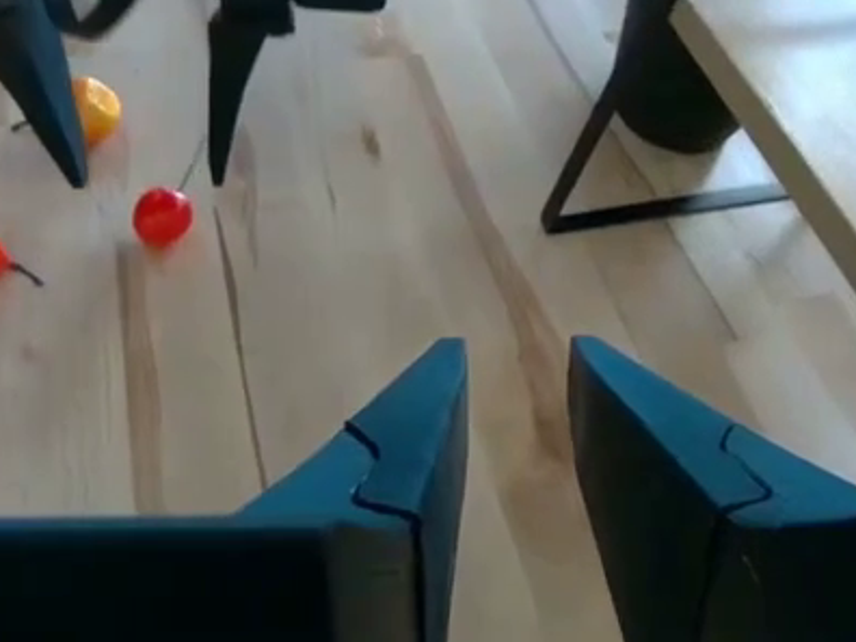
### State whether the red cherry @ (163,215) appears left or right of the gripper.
Pretty sure it's left.

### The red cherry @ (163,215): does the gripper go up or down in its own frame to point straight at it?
It's down.

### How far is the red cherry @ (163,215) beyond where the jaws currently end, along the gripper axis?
7.6 in in the pointing direction.

